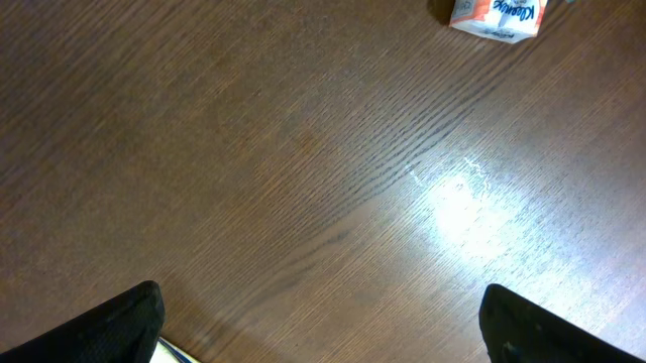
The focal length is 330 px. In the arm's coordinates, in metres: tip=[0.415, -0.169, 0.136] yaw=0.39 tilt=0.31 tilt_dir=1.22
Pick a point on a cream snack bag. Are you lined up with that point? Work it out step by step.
Cream snack bag: at (503, 20)
Where the gripper would land: (278, 191)
Error right in the image ≈ 0.140 m
Error up in the image ≈ 0.111 m
Image right, in the arm's axes = (cos(yaw), sin(yaw)) = (cos(0.39), sin(0.39)) = (0.925, 0.380)
Image up, in the arm's axes = (-sin(yaw), cos(yaw)) = (-0.380, 0.925)
Move = error right * image right + error up * image up = 0.140 * (0.925, 0.380) + 0.111 * (-0.380, 0.925) = (0.087, 0.156) m
Goal = tip + move = (0.415, -0.169) + (0.087, 0.156) = (0.502, -0.013) m
Length of the move = sqrt(0.087^2 + 0.156^2) = 0.179 m
Lined up (within 0.02 m)? 0.179 >= 0.02, so no
